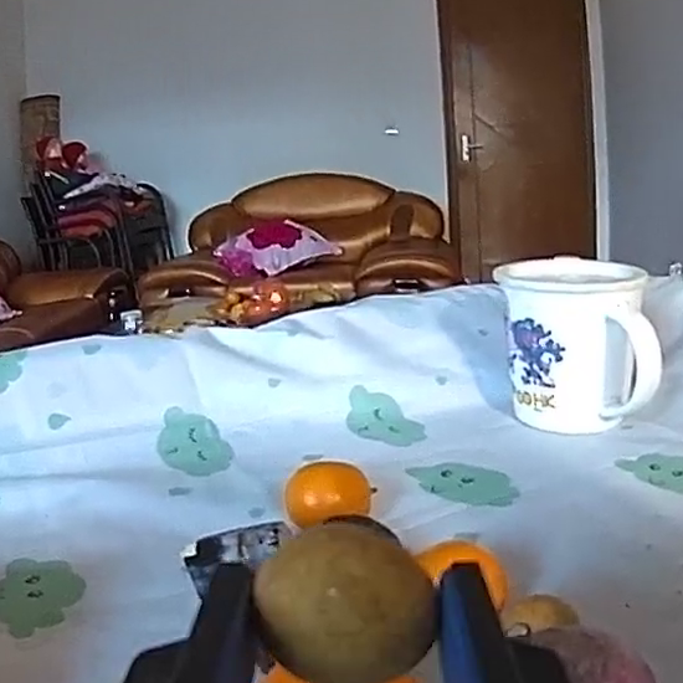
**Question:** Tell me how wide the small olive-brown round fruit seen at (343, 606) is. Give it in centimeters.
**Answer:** 2.5 cm

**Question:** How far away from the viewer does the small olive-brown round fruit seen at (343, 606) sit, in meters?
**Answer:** 0.105 m

